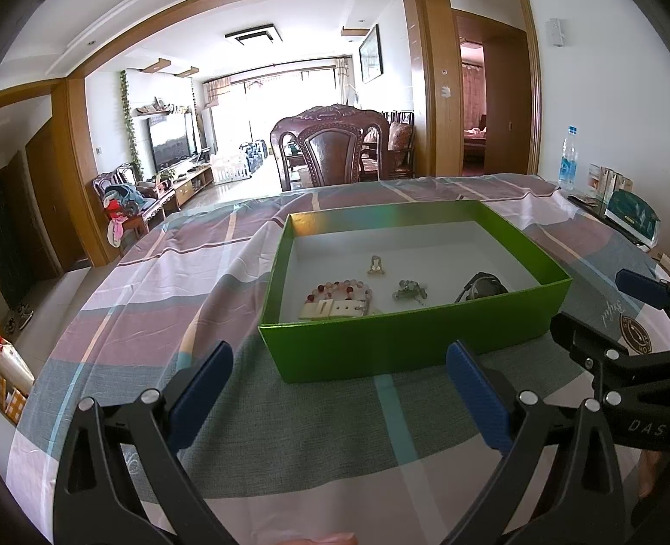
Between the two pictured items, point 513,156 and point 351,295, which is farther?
point 513,156

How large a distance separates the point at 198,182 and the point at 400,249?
14.581 ft

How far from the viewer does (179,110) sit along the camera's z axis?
3471 mm

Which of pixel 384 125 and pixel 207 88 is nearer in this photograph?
pixel 384 125

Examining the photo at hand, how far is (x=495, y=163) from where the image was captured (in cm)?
255.5

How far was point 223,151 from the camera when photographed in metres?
4.537

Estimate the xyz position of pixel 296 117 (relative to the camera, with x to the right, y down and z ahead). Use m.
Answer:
(-0.145, -0.577, 0.857)

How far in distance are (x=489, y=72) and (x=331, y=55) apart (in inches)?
136.18

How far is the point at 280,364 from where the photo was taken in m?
0.195

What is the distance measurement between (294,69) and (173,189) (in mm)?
3451

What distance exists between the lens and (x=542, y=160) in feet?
2.705

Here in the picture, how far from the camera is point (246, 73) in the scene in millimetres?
4126

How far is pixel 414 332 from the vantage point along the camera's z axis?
7.12 inches

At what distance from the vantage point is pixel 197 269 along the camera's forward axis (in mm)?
392

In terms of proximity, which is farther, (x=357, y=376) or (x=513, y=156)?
(x=513, y=156)

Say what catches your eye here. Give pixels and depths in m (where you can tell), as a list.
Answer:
- pink bead bracelet (343, 290)
- green open box (406, 344): 0.189 m
- dark watch (482, 286): 0.250 m
- cream watch strap (334, 310): 0.203 m

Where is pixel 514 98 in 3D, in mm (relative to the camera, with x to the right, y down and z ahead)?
(1896, -1837, 1850)

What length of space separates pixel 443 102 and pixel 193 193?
12.134 feet
